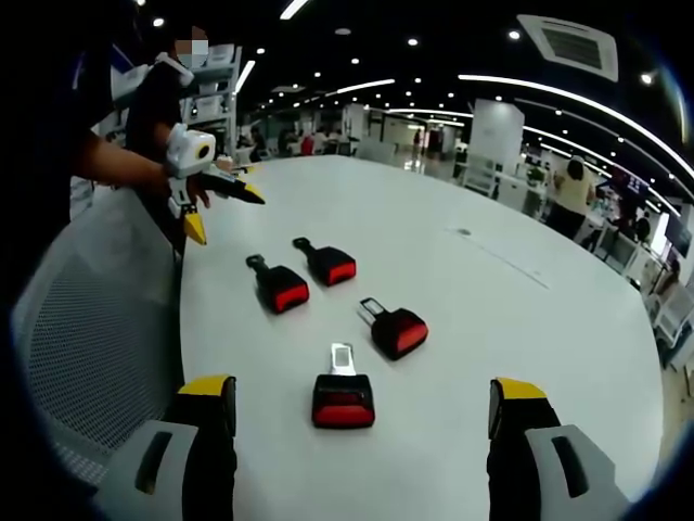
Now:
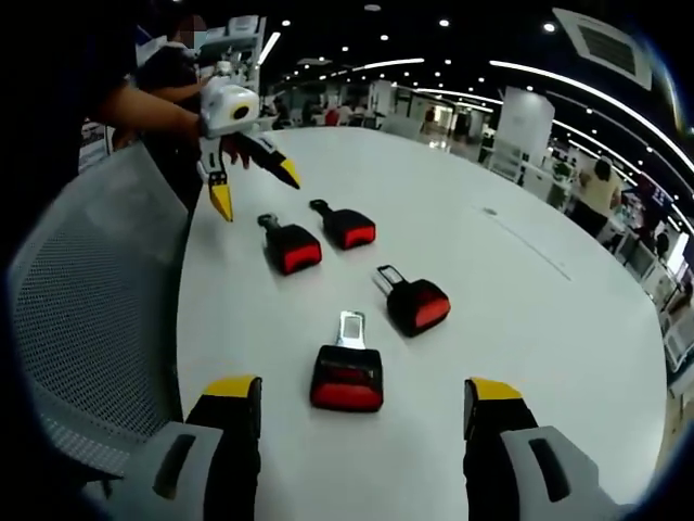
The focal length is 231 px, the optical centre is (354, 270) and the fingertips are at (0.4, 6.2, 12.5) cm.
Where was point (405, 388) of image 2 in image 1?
[393, 405]
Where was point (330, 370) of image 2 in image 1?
[326, 395]
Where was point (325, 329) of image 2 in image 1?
[318, 360]
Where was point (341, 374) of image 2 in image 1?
[336, 397]
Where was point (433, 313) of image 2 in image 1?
[412, 337]
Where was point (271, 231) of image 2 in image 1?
[261, 273]
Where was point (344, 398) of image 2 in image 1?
[341, 417]
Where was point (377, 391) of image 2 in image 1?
[369, 409]
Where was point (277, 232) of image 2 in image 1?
[266, 274]
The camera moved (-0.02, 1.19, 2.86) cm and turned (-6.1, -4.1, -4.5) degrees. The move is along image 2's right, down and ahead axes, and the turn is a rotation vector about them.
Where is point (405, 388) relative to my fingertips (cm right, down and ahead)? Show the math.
Same point in image 1: (393, 405)
Lens distortion: too large to triangulate
Depth ~ 16.8 cm
Right of the camera ~ 4.1 cm
Down from the camera ~ 9.5 cm
From the fingertips = (right, down, depth) - fingertips = (4.1, 9.5, 16.8) - (0.4, 6.2, 12.5) = (3.7, 3.3, 4.3) cm
Would closing now pinch that exact spot? no
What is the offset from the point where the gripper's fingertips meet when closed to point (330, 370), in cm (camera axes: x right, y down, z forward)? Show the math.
Same point in image 1: (326, 395)
Lens distortion: too large to triangulate
Depth ~ 14.7 cm
Right of the camera ~ -1.7 cm
Down from the camera ~ 6.8 cm
From the fingertips = (right, down, depth) - fingertips = (-1.7, 6.8, 14.7) - (0.4, 6.2, 12.5) = (-2.1, 0.6, 2.2) cm
Would closing now pinch that exact spot? no
